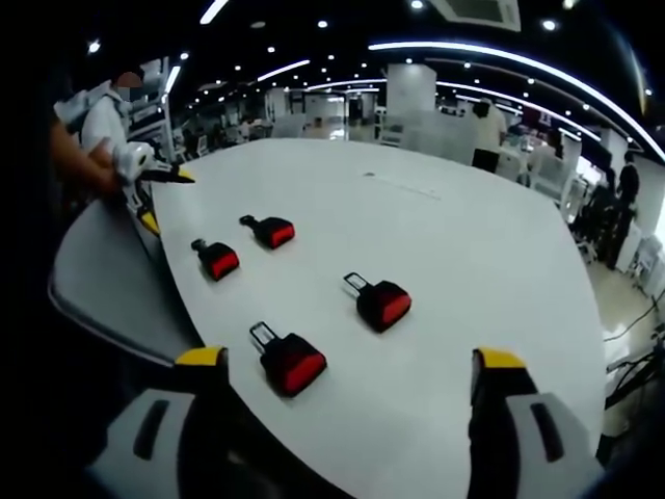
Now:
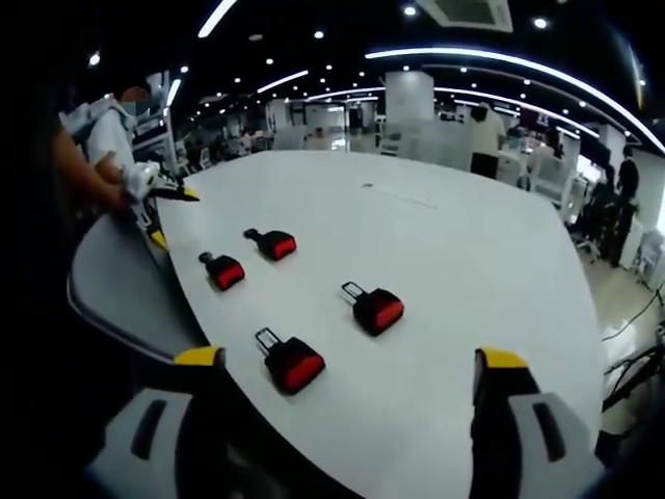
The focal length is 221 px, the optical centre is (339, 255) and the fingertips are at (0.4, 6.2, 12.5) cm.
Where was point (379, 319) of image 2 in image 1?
[386, 314]
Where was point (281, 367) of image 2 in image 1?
[278, 366]
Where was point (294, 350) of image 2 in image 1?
[293, 348]
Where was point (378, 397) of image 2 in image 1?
[383, 399]
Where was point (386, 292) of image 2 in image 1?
[392, 285]
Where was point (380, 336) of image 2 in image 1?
[386, 332]
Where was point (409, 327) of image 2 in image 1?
[415, 323]
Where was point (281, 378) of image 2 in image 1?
[278, 379]
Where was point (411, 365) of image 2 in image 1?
[418, 364]
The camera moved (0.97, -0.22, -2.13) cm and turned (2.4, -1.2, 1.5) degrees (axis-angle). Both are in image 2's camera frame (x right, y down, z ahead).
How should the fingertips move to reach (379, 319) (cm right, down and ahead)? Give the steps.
Same point in image 1: (386, 314)
Lens distortion: small
With the camera's turn undone = (386, 314) rotated by (-2.4, 1.2, -1.5) degrees = (393, 323)
Disparity in x = 393 − 379 = 14 px
Pixels from centre = 393 − 339 = 54 px
Depth = (focal length × move right − pixels from centre × move ahead) / disparity = (221 × 0.97 − 54 × (-2.13)) / 14 = (214.37 − (-115.02)) / 14 = 329.39 / 14 = 23.5 cm
Right of the camera ≈ 4.5 cm
Down from the camera ≈ 7.1 cm
From the fingertips = (right, down, depth) − fingertips = (4.5, 7.1, 23.5) − (0.4, 6.2, 12.5) = (4.1, 0.9, 11.0) cm
Between the fingers? no
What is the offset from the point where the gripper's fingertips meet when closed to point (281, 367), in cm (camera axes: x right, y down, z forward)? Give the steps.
Same point in image 1: (278, 366)
Lens distortion: too large to triangulate
Depth ≈ 19.0 cm
Right of the camera ≈ -5.7 cm
Down from the camera ≈ 11.0 cm
From the fingertips = (right, down, depth) − fingertips = (-5.7, 11.0, 19.0) − (0.4, 6.2, 12.5) = (-6.1, 4.8, 6.5) cm
Between the fingers? no
